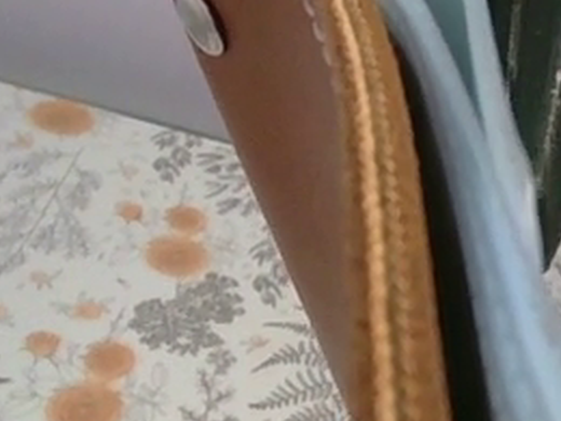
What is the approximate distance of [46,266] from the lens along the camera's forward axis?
2.097 ft

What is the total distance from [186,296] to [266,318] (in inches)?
2.11

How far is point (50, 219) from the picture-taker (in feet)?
2.22

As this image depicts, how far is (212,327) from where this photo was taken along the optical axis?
2.020 ft

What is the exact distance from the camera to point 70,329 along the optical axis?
0.60 metres

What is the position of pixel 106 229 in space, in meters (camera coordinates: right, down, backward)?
(-0.114, 0.015, -0.677)

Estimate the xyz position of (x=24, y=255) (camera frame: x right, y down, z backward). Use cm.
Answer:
(-15.9, 3.1, -64.4)

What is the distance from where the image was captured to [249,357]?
1.966ft

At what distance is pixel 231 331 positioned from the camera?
2.020 feet

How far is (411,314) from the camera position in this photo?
72 millimetres

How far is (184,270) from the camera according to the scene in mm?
655

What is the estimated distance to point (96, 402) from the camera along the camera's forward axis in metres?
0.56

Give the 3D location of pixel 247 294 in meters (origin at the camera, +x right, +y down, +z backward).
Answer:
(-0.020, 0.057, -0.646)
